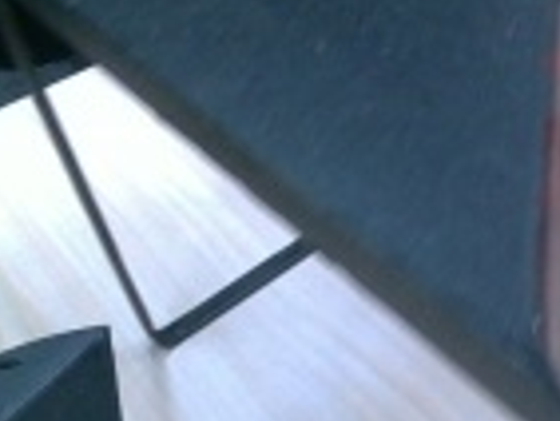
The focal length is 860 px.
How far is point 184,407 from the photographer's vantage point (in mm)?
374

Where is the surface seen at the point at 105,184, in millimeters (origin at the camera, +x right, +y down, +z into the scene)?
(-90, -12, 491)

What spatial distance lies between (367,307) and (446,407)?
0.217 feet

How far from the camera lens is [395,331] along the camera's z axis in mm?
385

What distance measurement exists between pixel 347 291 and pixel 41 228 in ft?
0.548

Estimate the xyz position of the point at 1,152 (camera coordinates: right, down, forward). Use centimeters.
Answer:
(-15.1, -3.0, 52.7)

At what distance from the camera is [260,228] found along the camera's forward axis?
44.7cm

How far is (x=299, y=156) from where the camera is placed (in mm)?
184

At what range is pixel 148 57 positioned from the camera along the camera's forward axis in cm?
22.0

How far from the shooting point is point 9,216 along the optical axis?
0.485 meters

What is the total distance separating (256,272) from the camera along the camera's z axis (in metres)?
0.423

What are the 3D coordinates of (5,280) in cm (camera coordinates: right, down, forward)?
(-12.9, 3.5, 45.0)

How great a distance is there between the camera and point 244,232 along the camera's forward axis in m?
0.445

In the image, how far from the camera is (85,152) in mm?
515
